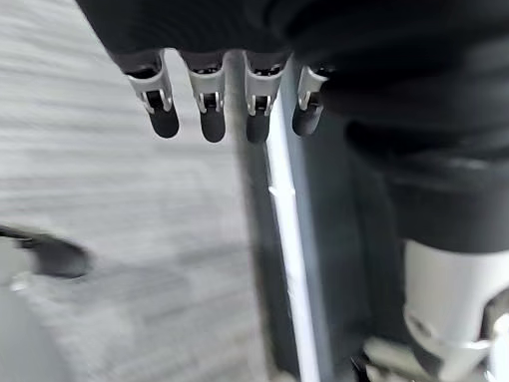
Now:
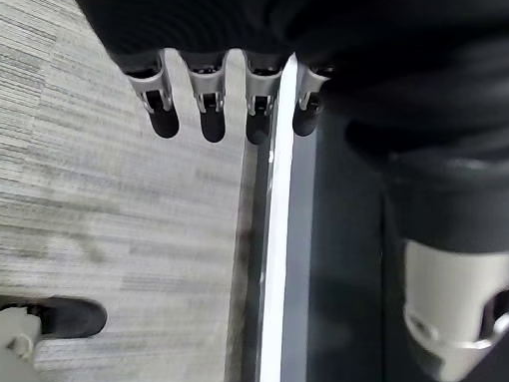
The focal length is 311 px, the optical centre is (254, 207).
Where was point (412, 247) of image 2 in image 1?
on the gripper
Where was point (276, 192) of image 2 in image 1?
hidden
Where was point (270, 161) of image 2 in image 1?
hidden
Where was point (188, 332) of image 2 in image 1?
[203, 171]
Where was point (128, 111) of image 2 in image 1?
out of view
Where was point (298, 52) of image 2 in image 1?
on the gripper
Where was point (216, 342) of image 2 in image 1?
[226, 178]
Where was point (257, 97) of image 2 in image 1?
on the gripper
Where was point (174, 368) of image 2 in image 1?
[200, 199]
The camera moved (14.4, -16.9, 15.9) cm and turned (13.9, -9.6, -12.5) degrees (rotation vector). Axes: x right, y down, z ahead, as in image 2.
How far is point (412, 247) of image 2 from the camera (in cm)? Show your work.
Same point in image 1: it moves with the camera, so can't triangulate
Depth by eye ≈ 6.7 cm
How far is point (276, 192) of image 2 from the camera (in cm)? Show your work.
Same point in image 1: hidden, so can't triangulate
Depth by eye ≈ 62.7 cm
